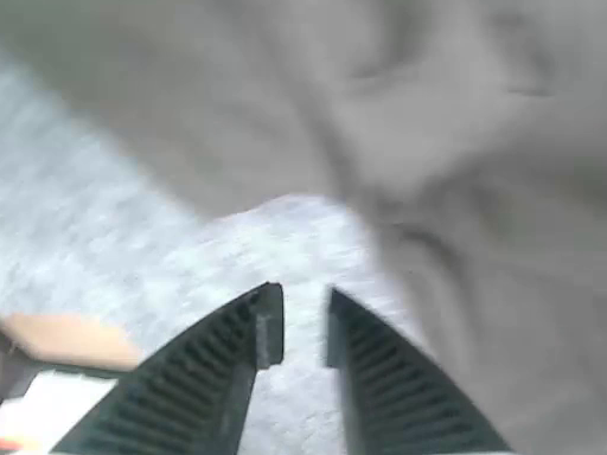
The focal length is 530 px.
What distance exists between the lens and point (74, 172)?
18.4cm

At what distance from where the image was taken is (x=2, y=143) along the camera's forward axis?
17.9 cm

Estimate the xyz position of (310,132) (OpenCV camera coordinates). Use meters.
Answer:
(0.002, -0.030, 0.167)

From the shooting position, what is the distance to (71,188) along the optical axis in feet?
0.617

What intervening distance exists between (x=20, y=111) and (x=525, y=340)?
19.5cm

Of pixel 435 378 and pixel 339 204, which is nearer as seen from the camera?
pixel 435 378

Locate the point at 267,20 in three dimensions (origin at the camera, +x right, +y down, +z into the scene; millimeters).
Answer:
(-10, -58, 150)

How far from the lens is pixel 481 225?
0.177 m

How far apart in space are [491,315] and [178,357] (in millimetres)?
134

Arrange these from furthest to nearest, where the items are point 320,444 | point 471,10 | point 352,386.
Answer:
point 320,444, point 471,10, point 352,386

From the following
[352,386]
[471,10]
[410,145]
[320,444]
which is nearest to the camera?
[352,386]

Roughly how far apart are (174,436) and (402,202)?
11.3 centimetres

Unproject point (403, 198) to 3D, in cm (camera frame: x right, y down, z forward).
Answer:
(3.3, -1.0, 17.5)

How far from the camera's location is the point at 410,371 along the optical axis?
0.101m

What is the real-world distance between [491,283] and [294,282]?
7.2 centimetres

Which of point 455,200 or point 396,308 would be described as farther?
point 396,308

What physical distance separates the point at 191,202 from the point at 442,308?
0.100 meters

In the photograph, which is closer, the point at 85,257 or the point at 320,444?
the point at 85,257

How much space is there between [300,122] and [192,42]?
39 millimetres

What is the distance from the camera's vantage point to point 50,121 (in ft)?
0.571

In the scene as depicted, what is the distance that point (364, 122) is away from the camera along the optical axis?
6.46 inches

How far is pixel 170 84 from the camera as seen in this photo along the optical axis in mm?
164

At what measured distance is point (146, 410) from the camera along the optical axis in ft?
0.293
